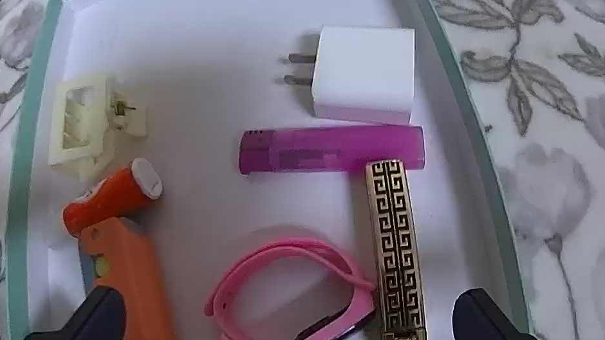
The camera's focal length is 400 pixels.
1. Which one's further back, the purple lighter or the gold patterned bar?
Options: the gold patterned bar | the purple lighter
the purple lighter
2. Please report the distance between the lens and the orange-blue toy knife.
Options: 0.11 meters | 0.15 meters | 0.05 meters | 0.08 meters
0.15 meters
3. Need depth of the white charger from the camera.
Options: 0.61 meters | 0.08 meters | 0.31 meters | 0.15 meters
0.15 meters
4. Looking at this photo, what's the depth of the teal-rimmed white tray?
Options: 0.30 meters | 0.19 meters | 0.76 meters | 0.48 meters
0.19 meters
